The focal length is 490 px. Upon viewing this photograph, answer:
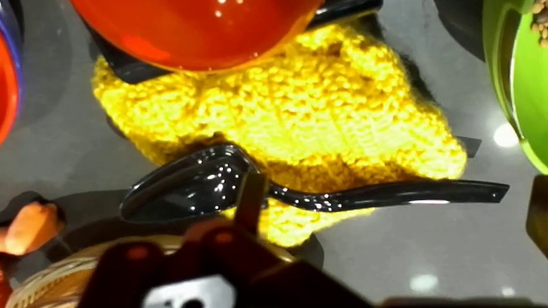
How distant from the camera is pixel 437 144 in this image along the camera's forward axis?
265mm

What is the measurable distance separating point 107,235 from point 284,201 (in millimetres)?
157

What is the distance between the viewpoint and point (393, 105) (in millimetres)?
234

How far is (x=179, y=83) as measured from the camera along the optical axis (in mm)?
243

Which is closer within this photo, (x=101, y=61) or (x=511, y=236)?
(x=101, y=61)

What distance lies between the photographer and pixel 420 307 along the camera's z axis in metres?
0.094

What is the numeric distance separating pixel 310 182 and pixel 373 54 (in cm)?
9.4

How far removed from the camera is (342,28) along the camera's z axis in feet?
0.725

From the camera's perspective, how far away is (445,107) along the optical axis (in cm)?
29.8

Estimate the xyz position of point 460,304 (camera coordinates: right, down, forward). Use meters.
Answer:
(0.037, 0.030, 0.094)

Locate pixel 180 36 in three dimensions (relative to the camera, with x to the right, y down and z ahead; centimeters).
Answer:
(-2.9, -3.6, 15.2)

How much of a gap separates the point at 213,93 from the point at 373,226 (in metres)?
0.189

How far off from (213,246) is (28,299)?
28.4cm

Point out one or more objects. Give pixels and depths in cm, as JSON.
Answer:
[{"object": "counter", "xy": [390, 255], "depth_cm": 39.4}, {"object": "black spoon", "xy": [343, 199], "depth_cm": 28.4}]

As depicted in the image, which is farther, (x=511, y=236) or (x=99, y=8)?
(x=511, y=236)

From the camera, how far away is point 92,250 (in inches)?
13.45

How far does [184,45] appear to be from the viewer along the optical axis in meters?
0.156

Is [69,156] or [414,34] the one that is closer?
[414,34]
